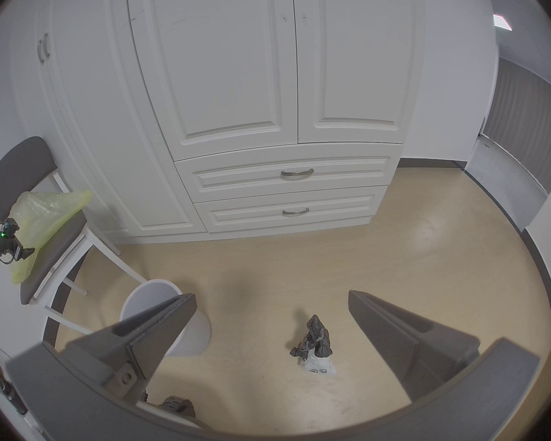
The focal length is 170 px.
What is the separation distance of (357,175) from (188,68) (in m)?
0.613

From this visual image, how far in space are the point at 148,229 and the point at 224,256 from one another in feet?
1.340

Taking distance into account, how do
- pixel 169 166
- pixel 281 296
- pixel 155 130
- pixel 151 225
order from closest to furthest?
pixel 155 130 < pixel 169 166 < pixel 281 296 < pixel 151 225

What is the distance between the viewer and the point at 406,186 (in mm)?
998

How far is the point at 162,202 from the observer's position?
0.577 metres

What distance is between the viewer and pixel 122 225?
0.653 meters

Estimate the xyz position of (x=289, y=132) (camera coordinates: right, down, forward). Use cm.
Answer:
(4.1, -24.8, 43.4)

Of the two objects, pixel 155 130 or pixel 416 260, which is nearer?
pixel 155 130

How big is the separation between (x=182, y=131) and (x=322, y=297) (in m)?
0.729

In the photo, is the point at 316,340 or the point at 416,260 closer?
the point at 316,340

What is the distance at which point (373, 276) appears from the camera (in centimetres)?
62.1

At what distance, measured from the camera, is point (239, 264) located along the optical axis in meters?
0.703

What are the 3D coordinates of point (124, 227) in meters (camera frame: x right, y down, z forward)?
(-0.778, 0.045, 0.664)

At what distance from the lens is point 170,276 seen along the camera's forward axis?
2.174ft

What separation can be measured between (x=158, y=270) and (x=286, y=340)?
0.648 metres

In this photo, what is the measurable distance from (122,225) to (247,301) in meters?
0.729

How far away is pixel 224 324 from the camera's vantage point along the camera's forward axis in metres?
0.536

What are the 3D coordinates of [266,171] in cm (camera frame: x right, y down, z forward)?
(-2.8, -15.7, 51.8)

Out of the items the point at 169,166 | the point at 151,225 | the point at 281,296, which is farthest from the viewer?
the point at 151,225

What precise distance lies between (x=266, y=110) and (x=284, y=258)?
0.562 m

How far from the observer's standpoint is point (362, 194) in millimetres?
632

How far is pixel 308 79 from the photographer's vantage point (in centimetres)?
32.9

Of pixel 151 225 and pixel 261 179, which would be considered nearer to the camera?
pixel 261 179
